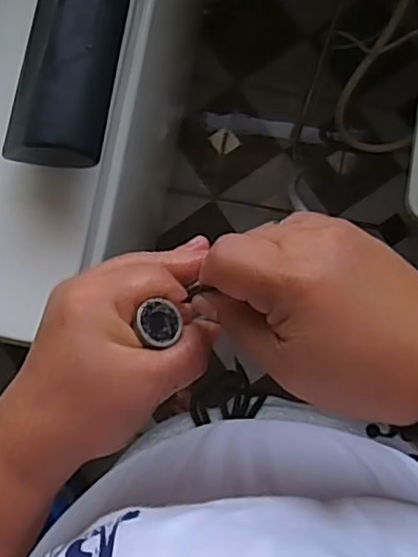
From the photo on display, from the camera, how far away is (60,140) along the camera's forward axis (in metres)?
0.529

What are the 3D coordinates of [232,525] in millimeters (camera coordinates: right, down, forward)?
(7, 79, 198)

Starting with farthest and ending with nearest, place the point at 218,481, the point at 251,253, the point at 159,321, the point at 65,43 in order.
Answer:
the point at 65,43 > the point at 218,481 > the point at 159,321 > the point at 251,253

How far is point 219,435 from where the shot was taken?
348 mm

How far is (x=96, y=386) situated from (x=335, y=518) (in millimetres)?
102

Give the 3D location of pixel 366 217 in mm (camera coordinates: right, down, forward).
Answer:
(306, -120, 1161)

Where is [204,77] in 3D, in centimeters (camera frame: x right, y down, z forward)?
(-0.9, -39.2, 113.6)

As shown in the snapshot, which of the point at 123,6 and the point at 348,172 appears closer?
the point at 123,6

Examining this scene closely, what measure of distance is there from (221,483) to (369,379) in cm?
12.7

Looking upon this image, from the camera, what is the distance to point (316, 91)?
41.81 inches

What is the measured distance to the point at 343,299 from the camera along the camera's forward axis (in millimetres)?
213

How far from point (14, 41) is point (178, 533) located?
631 mm

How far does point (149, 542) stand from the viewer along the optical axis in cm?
19.1

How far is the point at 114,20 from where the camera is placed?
552 millimetres

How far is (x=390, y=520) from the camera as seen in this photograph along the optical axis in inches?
9.18

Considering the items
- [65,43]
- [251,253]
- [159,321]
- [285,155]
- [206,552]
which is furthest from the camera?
[285,155]

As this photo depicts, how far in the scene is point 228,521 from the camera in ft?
0.653

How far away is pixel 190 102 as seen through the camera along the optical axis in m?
1.134

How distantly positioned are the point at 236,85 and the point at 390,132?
0.309 meters

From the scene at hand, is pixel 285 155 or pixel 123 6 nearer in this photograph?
pixel 123 6

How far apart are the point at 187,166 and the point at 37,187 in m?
0.507

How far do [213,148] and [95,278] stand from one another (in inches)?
36.82
